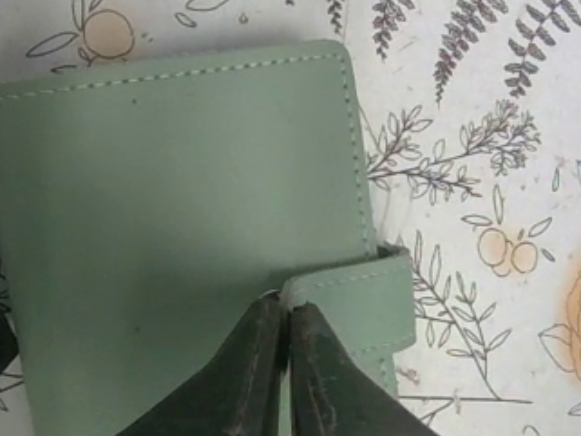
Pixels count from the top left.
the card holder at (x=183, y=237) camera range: 14.9 cm
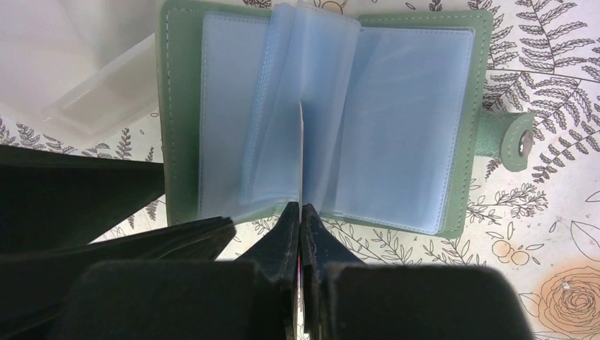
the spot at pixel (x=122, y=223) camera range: 20.9 cm
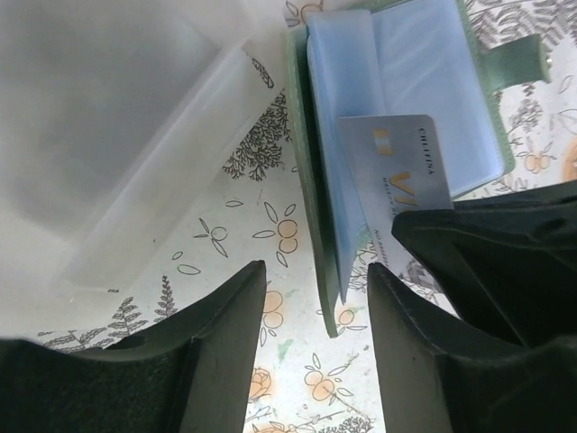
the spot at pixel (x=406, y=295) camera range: 10.5 cm
